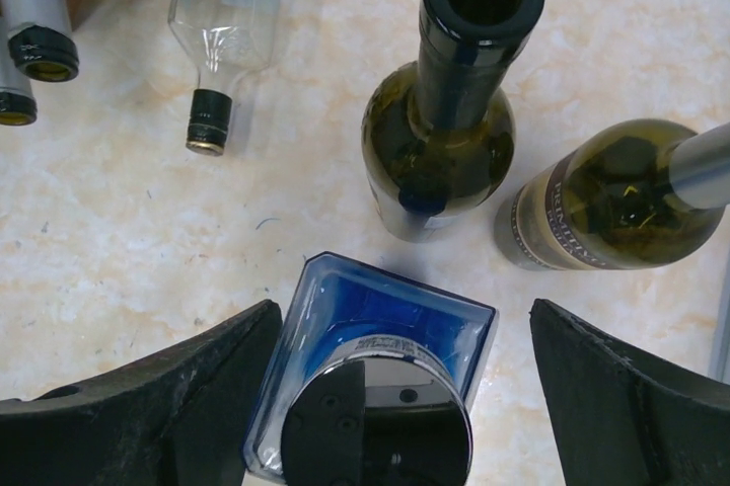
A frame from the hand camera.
If a lamp at the camera lit two equally pale objects, which would get less light, the black cap seen at 43,51 or the wine bottle seen at 222,29?
Answer: the wine bottle
If someone pokes the right side of the wine bottle seen at 222,29 from the camera's perspective, does it slide closer or farther with respect to the black cap seen at 43,51?
Answer: closer
Which side edge of the frame is the black cap seen at 43,51 closest to: right or left?
Answer: left
Swinging the camera to the right, is the wine bottle seen at 222,29 lost from view later or earlier than the middle of the current shot?
Answer: earlier
Moving at the same steady speed straight from the camera, which could the gripper reach first, the black cap seen at 43,51 or the wine bottle seen at 222,29?
Answer: the black cap
